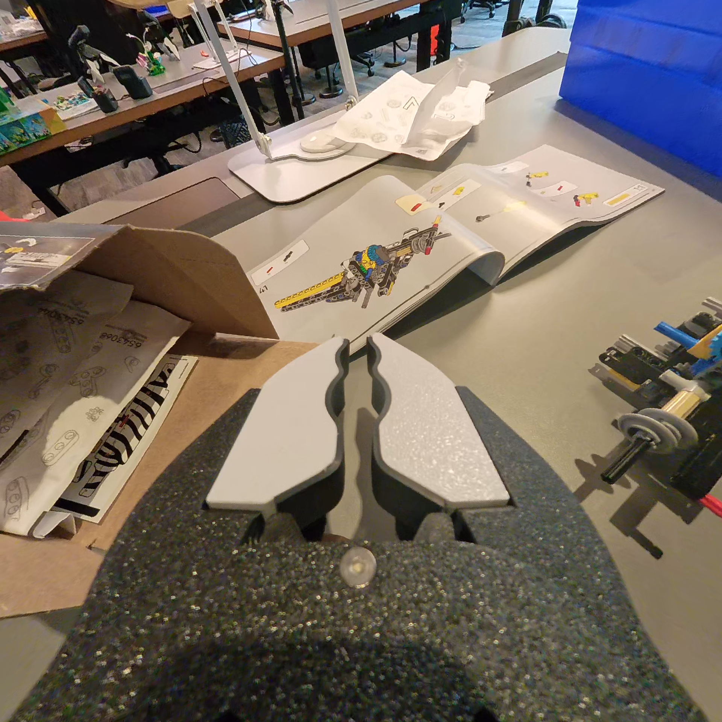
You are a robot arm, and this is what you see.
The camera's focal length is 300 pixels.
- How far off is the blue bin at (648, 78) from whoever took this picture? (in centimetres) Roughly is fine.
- ~29 cm
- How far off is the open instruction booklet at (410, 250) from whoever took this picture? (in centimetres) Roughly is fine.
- ~21 cm
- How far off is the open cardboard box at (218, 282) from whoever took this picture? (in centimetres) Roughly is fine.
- ~18 cm
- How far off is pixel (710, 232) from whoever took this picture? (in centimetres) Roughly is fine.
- ~23 cm
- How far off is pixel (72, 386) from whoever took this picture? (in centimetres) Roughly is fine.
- ~17 cm
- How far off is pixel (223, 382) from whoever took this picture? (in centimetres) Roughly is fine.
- ~20 cm
